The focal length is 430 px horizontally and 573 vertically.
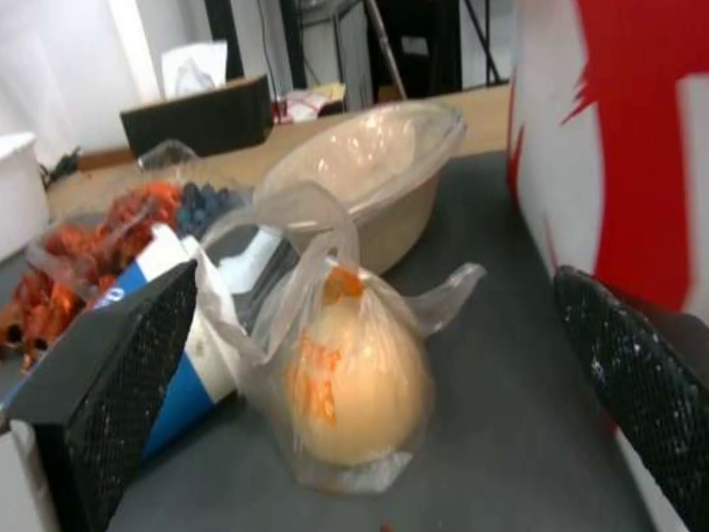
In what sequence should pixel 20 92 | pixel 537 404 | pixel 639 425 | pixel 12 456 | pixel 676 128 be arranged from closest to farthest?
pixel 12 456, pixel 639 425, pixel 676 128, pixel 537 404, pixel 20 92

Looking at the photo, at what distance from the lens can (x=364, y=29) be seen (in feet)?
8.114

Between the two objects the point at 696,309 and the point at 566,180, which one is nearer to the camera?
the point at 696,309

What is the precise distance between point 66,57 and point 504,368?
85.5cm

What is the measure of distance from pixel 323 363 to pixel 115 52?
74.1 centimetres

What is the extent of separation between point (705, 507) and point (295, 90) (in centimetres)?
147.1

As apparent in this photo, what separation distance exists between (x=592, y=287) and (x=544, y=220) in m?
0.175

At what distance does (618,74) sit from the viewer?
16.5 centimetres

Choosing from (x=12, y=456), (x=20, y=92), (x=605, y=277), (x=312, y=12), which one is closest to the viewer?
(x=12, y=456)

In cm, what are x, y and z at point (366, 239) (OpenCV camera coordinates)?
(0.9, -1.5, 32.1)

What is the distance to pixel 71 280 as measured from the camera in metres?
0.351

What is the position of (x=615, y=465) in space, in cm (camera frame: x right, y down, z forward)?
(12.4, 7.1, 21.0)

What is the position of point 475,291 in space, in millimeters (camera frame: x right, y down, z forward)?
(91, 14, 327)

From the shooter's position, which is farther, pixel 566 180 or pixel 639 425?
pixel 566 180

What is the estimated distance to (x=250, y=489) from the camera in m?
0.236

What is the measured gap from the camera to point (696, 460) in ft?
0.253

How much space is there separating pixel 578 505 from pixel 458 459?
0.182ft

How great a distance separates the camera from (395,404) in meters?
0.211

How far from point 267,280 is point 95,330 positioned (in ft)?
0.961

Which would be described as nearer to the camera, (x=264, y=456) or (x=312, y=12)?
(x=264, y=456)

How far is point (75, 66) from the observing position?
2.490 ft

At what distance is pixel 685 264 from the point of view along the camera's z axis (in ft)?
0.469

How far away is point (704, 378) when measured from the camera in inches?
3.02
